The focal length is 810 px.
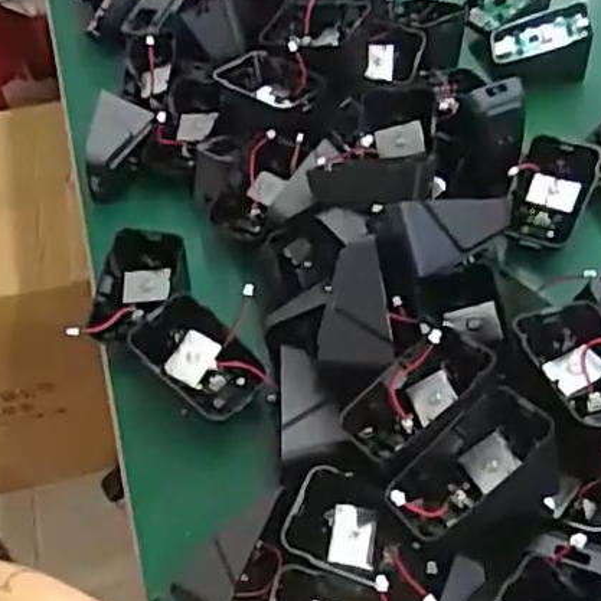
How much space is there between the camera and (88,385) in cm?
109.7

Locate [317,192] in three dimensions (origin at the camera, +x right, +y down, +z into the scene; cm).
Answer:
(1.1, -6.1, 46.9)

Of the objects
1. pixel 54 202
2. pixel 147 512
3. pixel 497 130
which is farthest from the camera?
pixel 54 202

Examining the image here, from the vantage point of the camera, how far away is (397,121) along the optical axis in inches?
18.83

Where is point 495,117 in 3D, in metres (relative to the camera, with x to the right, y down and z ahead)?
(0.114, -0.105, 0.474)

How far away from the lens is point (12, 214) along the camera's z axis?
111.7 centimetres

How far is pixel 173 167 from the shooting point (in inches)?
22.09

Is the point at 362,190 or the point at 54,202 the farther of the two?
the point at 54,202

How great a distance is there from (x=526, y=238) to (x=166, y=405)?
0.743 ft

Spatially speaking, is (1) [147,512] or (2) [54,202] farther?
(2) [54,202]

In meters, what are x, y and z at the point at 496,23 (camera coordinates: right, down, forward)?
(0.150, -0.208, 0.625)

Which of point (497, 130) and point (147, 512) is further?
point (497, 130)

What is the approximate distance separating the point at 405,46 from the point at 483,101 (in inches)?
4.58

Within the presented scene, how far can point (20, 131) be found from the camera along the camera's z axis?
44.93 inches

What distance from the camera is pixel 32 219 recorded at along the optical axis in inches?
43.60

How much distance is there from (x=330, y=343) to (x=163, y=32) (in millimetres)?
316

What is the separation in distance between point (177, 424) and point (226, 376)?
4.3cm

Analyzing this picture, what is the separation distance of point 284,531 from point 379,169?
0.215m

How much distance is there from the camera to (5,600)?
0.247 m

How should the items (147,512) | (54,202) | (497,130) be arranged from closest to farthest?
(147,512) → (497,130) → (54,202)

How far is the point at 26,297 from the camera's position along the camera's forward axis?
3.139 ft

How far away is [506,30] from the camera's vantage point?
1.978 feet

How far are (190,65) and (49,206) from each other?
582 millimetres
